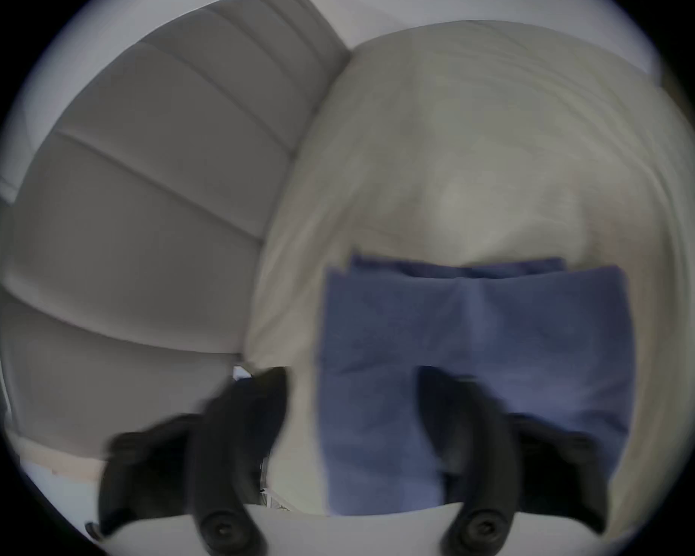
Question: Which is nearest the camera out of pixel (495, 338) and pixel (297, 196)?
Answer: pixel (495, 338)

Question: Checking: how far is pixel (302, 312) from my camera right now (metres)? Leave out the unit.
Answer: 0.239

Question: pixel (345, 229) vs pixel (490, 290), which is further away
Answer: pixel (345, 229)

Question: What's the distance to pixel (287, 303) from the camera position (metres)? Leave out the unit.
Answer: 0.258

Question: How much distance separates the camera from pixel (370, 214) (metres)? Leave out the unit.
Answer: 0.227

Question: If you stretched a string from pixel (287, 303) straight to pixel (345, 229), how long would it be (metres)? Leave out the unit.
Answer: 0.113

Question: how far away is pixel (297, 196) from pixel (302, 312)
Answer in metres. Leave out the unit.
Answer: 0.185

